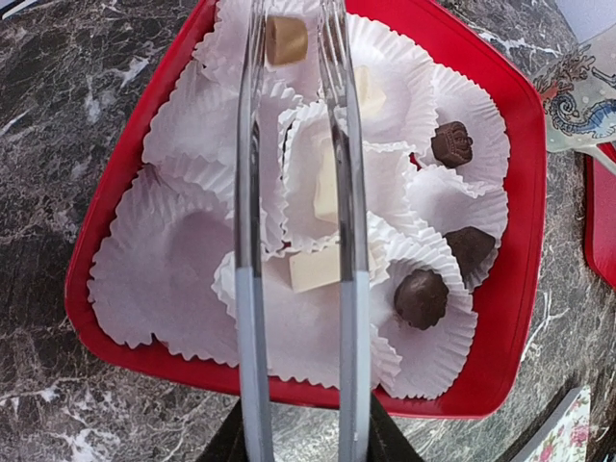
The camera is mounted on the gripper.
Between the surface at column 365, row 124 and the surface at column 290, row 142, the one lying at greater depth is the surface at column 365, row 124.
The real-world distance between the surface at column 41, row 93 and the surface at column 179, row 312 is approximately 13 cm.
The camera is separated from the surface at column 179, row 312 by 11 cm.
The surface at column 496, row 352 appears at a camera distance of 14 cm.
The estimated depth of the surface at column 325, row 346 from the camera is 13 cm.
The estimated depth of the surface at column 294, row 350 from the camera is 12 cm.
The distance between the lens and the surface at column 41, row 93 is 12 cm.
